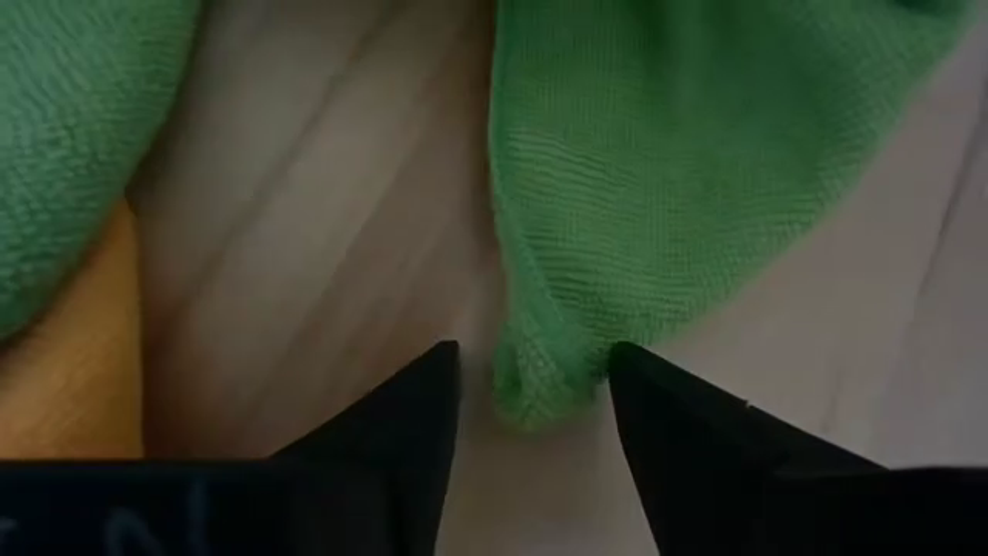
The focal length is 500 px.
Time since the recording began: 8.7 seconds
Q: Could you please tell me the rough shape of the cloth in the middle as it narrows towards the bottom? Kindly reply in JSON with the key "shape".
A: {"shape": "triangular"}
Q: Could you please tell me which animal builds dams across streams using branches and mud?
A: The beaver
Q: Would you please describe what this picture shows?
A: A black gripper reaches towards the tip of a green cloth on a pale, streaked surface, with more green fabric and something orange-yellow at the left.
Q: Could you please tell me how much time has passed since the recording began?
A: 8.7 seconds have passed since the recording began.
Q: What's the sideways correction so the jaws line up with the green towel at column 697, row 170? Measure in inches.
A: right 1.5
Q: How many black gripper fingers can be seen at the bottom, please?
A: Two fingers
